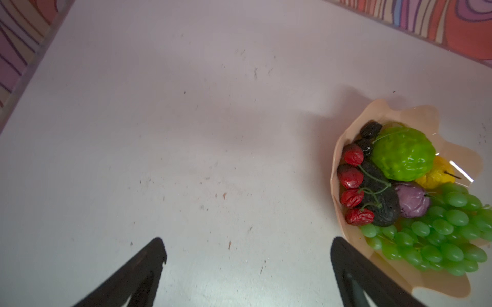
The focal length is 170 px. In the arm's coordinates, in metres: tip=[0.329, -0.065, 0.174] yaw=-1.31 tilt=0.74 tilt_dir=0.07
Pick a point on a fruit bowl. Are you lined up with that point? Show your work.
Fruit bowl: pixel (421, 117)
Going straight down, the gripper lands at: (225, 219)
Error right in the image: about 0.292 m
Error up in the image: about 0.139 m
Image right, in the arm's axes = (cos(yaw), sin(yaw)) = (cos(-1.31), sin(-1.31)) = (0.258, -0.966)
Image up, in the arm's axes = (-sin(yaw), cos(yaw)) = (0.966, 0.258)
Move = error right * image right + error up * image up = 0.292 * (0.258, -0.966) + 0.139 * (0.966, 0.258) = (0.210, -0.246) m
Goal = tip + move = (0.329, -0.065) + (0.210, -0.246) = (0.539, -0.311) m
Length of the move = sqrt(0.210^2 + (-0.246)^2) = 0.323 m
Lined up (within 0.02 m)? 0.323 >= 0.02, so no
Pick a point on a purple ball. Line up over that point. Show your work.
Purple ball: pixel (414, 200)
Going straight down, the gripper lands at: (225, 219)
Error right in the image: about 0.258 m
Error up in the image: about 0.023 m
Image right, in the arm's axes = (cos(yaw), sin(yaw)) = (cos(-1.31), sin(-1.31)) = (0.258, -0.966)
Image up, in the arm's axes = (-sin(yaw), cos(yaw)) = (0.966, 0.258)
Move = error right * image right + error up * image up = 0.258 * (0.258, -0.966) + 0.023 * (0.966, 0.258) = (0.089, -0.243) m
Goal = tip + move = (0.329, -0.065) + (0.089, -0.243) = (0.418, -0.308) m
Length of the move = sqrt(0.089^2 + (-0.243)^2) = 0.259 m
Lined up to begin with (within 0.02 m)? 0.259 >= 0.02, so no
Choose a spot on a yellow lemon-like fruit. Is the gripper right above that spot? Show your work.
Yellow lemon-like fruit: pixel (436, 177)
Going straight down, the gripper lands at: (225, 219)
Error right in the image: about 0.288 m
Error up in the image: about 0.054 m
Image right, in the arm's axes = (cos(yaw), sin(yaw)) = (cos(-1.31), sin(-1.31)) = (0.258, -0.966)
Image up, in the arm's axes = (-sin(yaw), cos(yaw)) = (0.966, 0.258)
Move = error right * image right + error up * image up = 0.288 * (0.258, -0.966) + 0.054 * (0.966, 0.258) = (0.126, -0.264) m
Goal = tip + move = (0.329, -0.065) + (0.126, -0.264) = (0.455, -0.329) m
Length of the move = sqrt(0.126^2 + (-0.264)^2) = 0.293 m
Lined up (within 0.02 m)? 0.293 >= 0.02, so no
